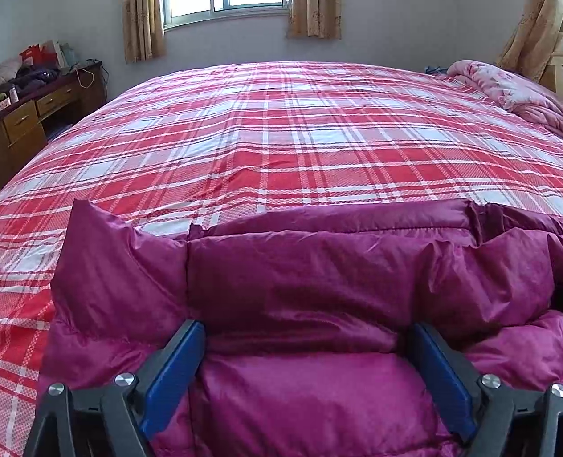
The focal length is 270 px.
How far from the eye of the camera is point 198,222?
204mm

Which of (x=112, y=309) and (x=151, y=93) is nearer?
(x=112, y=309)

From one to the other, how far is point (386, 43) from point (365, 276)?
6.503 ft

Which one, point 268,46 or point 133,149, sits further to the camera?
point 268,46

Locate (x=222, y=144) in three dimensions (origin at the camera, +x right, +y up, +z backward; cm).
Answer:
(-7.2, 10.2, -31.8)

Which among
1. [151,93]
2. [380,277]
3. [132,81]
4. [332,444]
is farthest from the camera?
[132,81]

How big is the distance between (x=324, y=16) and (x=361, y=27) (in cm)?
26.5

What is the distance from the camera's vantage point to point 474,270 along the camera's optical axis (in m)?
0.10

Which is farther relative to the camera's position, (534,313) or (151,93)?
(151,93)

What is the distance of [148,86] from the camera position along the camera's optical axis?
82.7cm

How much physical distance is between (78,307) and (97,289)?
0.02 m

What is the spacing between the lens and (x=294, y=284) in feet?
0.38

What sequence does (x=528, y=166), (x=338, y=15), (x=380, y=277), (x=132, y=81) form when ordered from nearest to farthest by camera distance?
(x=380, y=277) → (x=528, y=166) → (x=338, y=15) → (x=132, y=81)

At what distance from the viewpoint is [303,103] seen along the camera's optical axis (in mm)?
449

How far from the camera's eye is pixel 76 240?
0.420 ft

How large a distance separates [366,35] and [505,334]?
6.468 feet

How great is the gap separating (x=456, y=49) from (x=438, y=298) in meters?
2.18

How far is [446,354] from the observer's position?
0.08 m

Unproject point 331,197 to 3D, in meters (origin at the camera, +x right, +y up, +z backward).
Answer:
(0.040, 0.025, -0.217)

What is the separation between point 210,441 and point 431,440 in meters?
0.09

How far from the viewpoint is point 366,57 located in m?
1.56

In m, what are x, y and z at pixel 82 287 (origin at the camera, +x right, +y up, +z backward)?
(-0.111, -0.030, -0.121)

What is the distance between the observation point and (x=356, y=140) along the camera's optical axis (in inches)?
12.17
